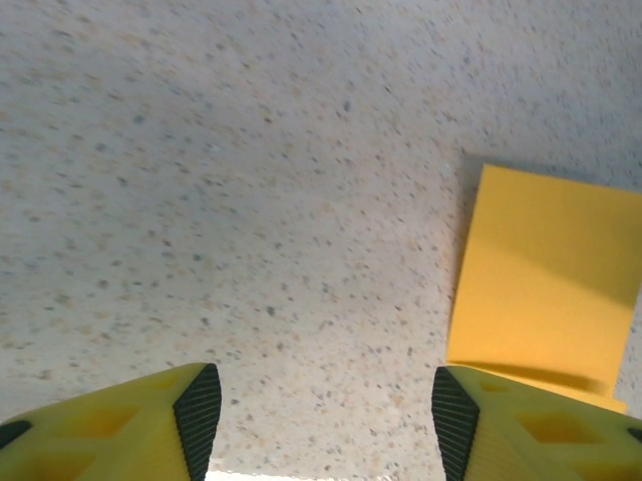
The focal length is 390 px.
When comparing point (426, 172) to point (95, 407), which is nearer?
point (95, 407)

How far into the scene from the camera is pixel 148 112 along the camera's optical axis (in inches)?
6.34

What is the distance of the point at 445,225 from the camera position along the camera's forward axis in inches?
8.15

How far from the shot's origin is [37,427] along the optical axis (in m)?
0.06

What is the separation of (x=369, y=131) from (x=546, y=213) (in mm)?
102

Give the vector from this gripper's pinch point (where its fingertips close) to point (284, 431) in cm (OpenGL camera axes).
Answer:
(-1.7, -4.9, -7.5)

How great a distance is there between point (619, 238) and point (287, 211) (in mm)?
175

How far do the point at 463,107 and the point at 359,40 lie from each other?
0.07 m

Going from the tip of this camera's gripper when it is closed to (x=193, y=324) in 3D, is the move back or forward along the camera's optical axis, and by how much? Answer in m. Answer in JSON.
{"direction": "forward", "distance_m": 0.066}

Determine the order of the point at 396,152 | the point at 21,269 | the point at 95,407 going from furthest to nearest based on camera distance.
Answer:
the point at 396,152 → the point at 21,269 → the point at 95,407

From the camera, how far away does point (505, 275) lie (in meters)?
0.20

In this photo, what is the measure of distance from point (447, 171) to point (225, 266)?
127 millimetres

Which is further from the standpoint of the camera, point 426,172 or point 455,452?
point 426,172

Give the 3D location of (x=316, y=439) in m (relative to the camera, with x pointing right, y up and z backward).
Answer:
(-0.002, -0.089, -0.172)

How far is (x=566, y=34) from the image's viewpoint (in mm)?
255

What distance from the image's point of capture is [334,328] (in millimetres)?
180

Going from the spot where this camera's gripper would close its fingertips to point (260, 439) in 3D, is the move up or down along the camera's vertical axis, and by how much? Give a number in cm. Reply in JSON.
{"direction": "down", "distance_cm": 5.0}

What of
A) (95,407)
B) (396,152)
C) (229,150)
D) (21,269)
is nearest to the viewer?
(95,407)

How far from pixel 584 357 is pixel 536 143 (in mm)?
125

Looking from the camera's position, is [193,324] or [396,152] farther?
[396,152]

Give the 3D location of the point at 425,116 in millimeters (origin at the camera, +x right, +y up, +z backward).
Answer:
(56, 66, -209)

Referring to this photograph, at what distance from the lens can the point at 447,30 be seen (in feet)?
0.72

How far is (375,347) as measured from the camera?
7.34 inches

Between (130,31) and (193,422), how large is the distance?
158 millimetres

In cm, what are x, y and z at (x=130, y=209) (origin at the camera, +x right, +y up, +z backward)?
(-7.6, 1.2, -15.5)

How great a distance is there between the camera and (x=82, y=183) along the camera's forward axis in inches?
5.91

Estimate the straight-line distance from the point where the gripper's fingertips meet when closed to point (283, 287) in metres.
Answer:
0.08
